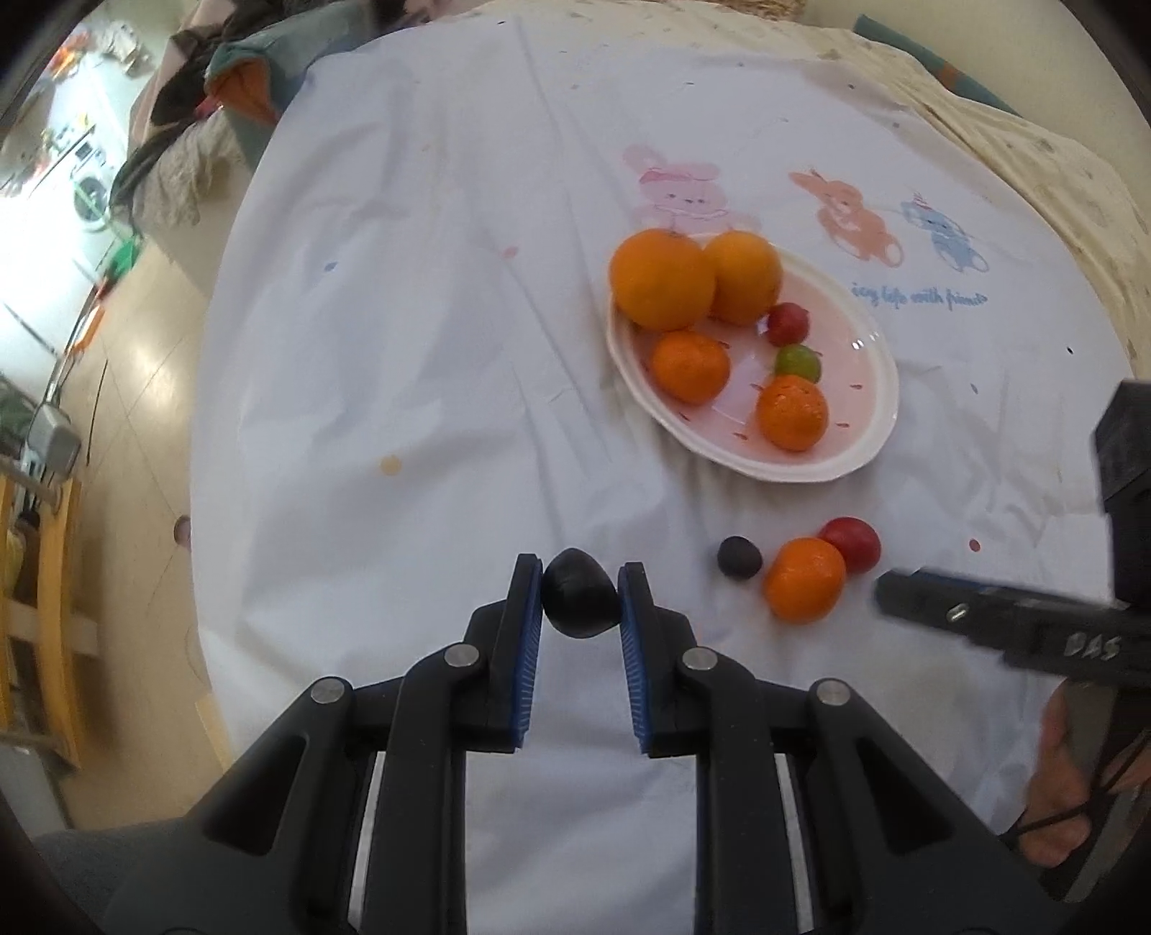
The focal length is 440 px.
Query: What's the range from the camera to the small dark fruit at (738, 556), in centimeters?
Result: Maybe 20.6cm.
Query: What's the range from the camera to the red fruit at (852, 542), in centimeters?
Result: Maybe 19.9cm.
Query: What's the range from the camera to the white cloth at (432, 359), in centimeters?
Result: Maybe 23.1cm.
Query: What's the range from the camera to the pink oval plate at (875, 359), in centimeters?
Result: Maybe 25.0cm.
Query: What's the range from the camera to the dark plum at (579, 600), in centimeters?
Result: Maybe 10.8cm.
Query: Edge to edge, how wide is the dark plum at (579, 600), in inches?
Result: Roughly 0.8in.
